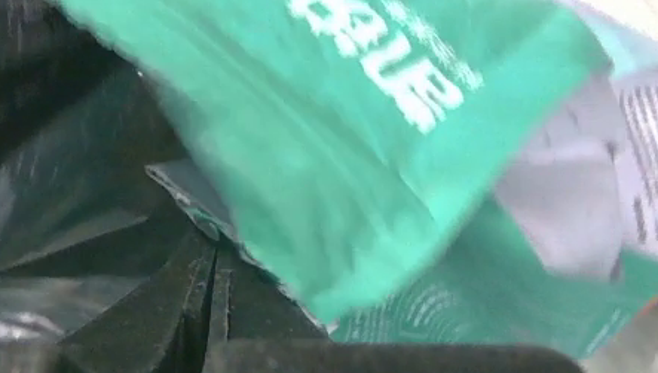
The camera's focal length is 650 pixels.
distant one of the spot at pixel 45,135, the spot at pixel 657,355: The spot at pixel 657,355.
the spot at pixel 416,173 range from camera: 4.6 in.
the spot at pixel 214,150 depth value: 4.5 in.
